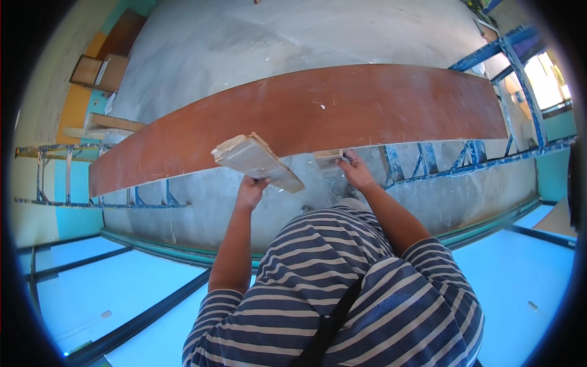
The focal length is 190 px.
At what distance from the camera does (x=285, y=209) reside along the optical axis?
1.355m

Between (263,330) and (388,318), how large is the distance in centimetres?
14.9

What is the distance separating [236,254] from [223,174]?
1118 mm

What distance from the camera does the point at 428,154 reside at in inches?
28.19

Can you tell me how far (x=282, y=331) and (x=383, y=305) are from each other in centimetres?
12.1

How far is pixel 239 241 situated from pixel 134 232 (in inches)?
86.02

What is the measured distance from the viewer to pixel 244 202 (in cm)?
46.7

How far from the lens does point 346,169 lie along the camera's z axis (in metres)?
0.484

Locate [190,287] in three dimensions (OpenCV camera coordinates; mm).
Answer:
(-715, 683, 958)

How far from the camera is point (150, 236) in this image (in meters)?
1.575

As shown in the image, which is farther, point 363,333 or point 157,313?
point 157,313

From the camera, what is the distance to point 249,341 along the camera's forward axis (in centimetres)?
16.0

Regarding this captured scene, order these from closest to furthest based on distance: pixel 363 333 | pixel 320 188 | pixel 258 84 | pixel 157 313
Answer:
pixel 363 333, pixel 258 84, pixel 157 313, pixel 320 188

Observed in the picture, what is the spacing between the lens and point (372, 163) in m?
1.295

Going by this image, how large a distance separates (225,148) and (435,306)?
1.225ft

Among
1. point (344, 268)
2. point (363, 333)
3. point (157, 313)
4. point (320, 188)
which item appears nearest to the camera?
point (363, 333)

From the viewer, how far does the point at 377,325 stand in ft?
0.491

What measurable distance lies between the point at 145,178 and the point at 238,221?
49.0cm

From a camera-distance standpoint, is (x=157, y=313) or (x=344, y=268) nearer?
(x=344, y=268)

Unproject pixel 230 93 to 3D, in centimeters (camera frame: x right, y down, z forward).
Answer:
(-20.8, -28.7, 50.8)

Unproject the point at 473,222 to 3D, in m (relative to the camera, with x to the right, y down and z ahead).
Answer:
(1.742, 0.371, 1.199)

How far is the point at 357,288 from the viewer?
22.1 centimetres
